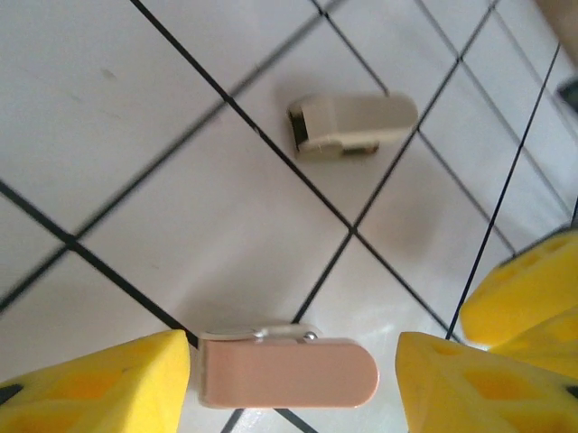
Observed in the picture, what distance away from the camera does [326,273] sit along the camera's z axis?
0.638 feet

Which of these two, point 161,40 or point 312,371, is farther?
point 161,40

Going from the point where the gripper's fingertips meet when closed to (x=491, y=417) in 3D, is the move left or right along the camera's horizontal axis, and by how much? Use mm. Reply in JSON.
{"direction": "right", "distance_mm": 31}

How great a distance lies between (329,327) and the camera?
189 mm

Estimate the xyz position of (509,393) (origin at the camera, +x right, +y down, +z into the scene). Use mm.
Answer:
(44, 35, 70)

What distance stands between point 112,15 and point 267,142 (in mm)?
91

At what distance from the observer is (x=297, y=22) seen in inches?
8.51

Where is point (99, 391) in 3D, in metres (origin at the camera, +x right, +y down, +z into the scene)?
(-0.038, 0.035, 0.072)

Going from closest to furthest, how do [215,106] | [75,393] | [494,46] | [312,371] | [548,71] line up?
[75,393], [312,371], [215,106], [494,46], [548,71]

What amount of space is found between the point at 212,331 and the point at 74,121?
10.5 centimetres

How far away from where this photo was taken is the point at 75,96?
14.8 centimetres

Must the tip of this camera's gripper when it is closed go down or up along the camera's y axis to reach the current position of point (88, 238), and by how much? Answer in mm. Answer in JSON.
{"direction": "up", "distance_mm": 26}

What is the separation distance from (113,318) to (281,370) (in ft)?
0.228

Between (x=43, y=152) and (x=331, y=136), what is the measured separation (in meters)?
0.126

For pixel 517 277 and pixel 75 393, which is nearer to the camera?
pixel 75 393

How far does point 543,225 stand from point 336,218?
9.16 inches

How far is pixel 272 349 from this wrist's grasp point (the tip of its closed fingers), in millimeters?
40

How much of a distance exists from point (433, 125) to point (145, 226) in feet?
0.705

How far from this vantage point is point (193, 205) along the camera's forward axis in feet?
0.540

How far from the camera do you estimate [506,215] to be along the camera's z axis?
0.958ft

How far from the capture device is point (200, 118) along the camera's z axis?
0.570 feet

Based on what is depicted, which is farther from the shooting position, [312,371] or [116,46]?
[116,46]

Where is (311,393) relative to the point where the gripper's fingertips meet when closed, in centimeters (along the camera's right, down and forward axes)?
(0.7, 2.8, 3.2)

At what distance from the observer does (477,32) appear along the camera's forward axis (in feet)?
1.057

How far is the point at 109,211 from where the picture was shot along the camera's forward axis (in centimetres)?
14.7

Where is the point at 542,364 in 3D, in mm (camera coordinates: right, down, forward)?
(72, 41, 100)

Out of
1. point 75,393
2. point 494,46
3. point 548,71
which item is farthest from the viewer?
point 548,71
